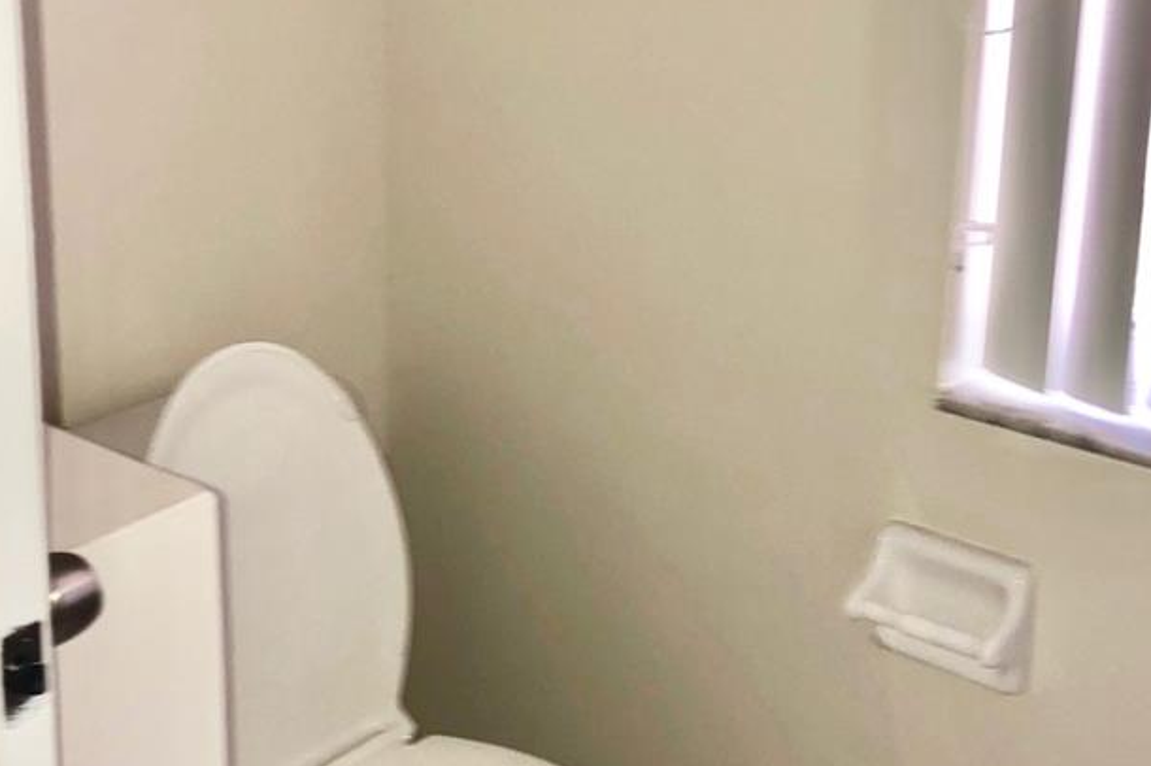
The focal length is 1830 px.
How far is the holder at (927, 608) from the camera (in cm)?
176.5
